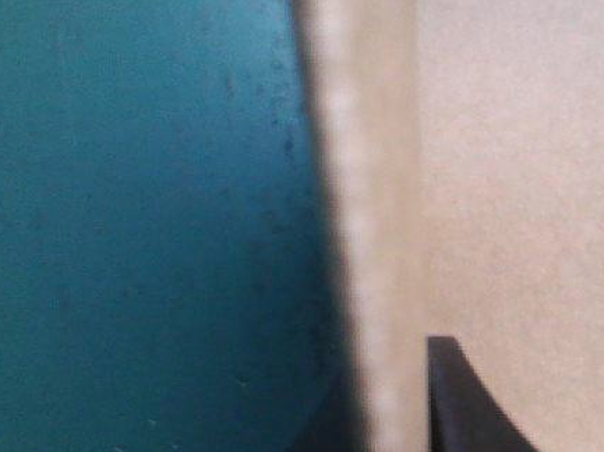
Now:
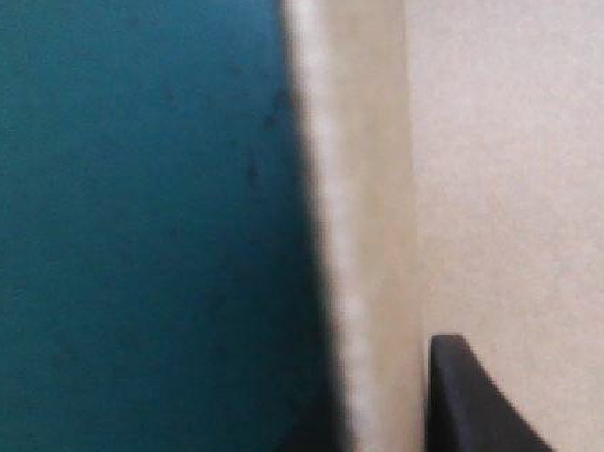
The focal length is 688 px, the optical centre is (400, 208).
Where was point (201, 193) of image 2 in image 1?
[253, 163]
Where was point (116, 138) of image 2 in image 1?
[188, 118]
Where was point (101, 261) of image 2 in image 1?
[170, 216]
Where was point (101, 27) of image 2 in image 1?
[182, 32]
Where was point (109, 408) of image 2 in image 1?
[169, 338]
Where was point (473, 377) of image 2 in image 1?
on the gripper
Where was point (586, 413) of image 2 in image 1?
[556, 354]
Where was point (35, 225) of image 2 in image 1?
[120, 186]
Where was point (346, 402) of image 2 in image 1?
on the gripper
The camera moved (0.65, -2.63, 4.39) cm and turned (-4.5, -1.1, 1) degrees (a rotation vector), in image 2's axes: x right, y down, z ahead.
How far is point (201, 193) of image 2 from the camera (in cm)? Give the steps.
Same point in image 1: (253, 163)
Lens distortion: small
With the camera's turn undone = (253, 163) rotated by (4.5, 1.1, -1) degrees = (264, 111)
Disparity in y = 111 − 193 = -82 px
Pixels from centre = 111 − 208 = -97 px
Depth = (focal length × move down − pixels from centre × move ahead) ÷ disparity = (688 × (-2.63) − (-97) × 4.39) ÷ (-82) = (-1809.44 − (-425.83)) ÷ (-82) = -1383.61 ÷ (-82) = 16.9 cm
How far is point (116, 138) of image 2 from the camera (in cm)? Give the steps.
Same point in image 1: (188, 118)
Lens distortion: small
With the camera's turn undone = (188, 118) rotated by (4.5, 1.1, -1) degrees = (198, 67)
Disparity in x = 198 − 116 = 82 px
Pixels from centre = 198 − 400 = -202 px
Depth = (focal length × move right − pixels from centre × move ahead) ÷ disparity = (688 × 0.65 − (-202) × 4.39) ÷ 82 = (447.2 − (-886.78)) ÷ 82 = 1333.98 ÷ 82 = 16.3 cm
